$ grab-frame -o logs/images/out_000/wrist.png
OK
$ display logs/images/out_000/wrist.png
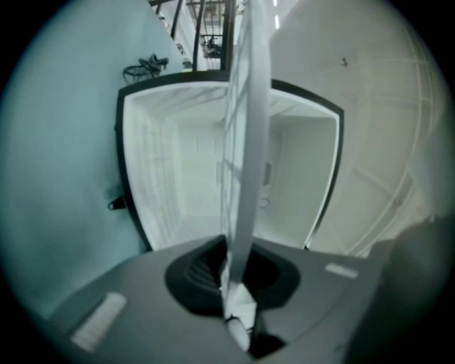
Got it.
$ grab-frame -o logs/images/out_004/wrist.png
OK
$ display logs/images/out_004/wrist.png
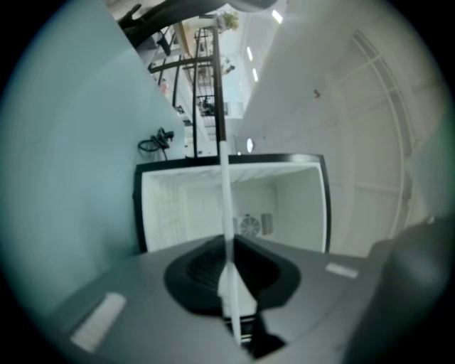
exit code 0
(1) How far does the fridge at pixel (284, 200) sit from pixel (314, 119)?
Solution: Straight line: 284.4 centimetres.
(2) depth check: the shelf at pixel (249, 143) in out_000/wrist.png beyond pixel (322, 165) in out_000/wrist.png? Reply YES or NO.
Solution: NO
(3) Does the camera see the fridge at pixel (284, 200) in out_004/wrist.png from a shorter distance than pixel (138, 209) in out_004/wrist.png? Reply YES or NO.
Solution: NO
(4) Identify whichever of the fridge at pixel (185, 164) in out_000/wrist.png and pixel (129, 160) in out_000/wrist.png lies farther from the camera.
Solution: The fridge at pixel (185, 164) in out_000/wrist.png is the more distant one.
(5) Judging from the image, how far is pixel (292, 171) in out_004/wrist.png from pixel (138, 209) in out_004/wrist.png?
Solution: I get 36.3 centimetres.
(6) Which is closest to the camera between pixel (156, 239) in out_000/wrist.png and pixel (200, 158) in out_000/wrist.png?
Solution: Pixel (156, 239) in out_000/wrist.png, by the look of it.
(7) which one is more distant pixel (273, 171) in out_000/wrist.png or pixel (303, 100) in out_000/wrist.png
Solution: Pixel (273, 171) in out_000/wrist.png is the more distant one.
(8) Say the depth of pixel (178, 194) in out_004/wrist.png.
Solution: Somewhere near 33.7 centimetres.
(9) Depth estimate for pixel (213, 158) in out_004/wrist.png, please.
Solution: Somewhere near 20.0 centimetres.
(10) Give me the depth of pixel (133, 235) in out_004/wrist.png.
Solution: It's 18.1 centimetres away.
